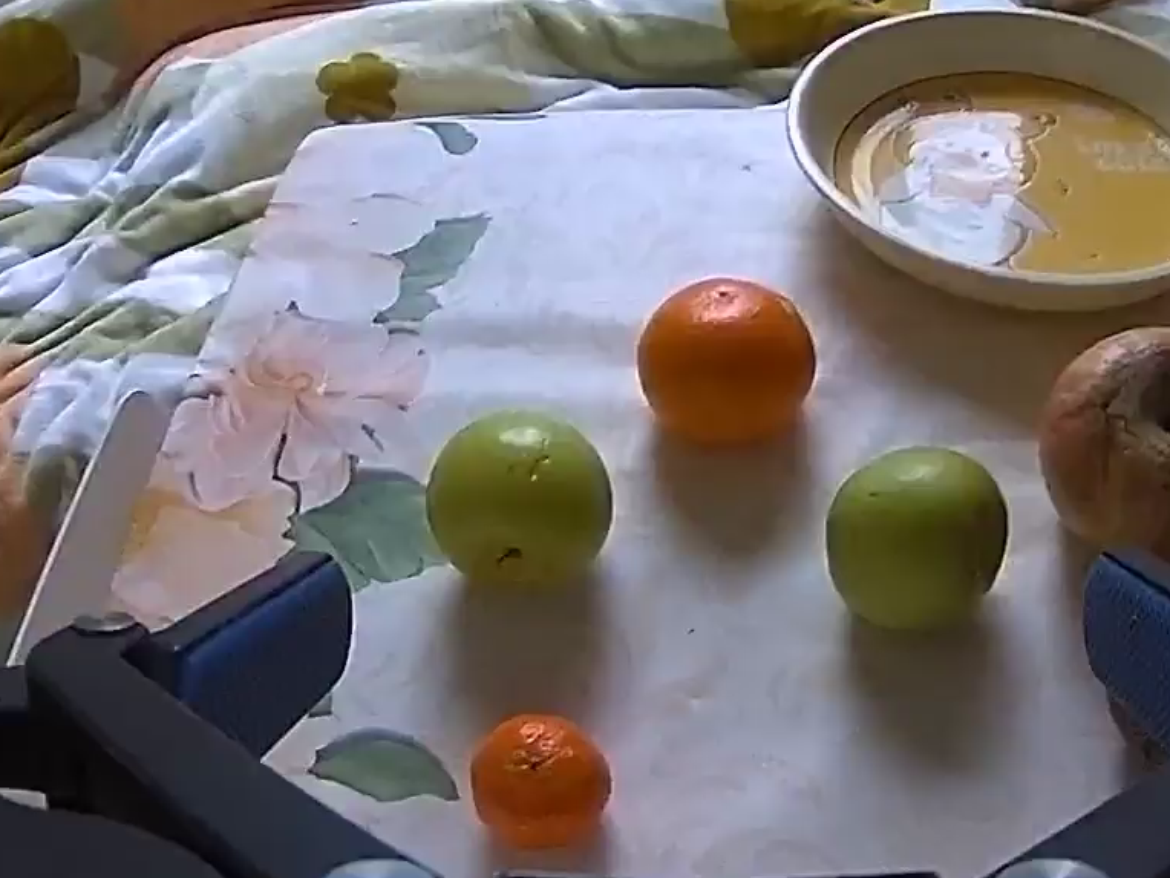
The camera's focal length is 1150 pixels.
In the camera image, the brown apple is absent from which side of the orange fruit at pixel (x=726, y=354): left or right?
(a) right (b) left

b

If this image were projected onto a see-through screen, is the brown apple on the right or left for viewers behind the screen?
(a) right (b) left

b

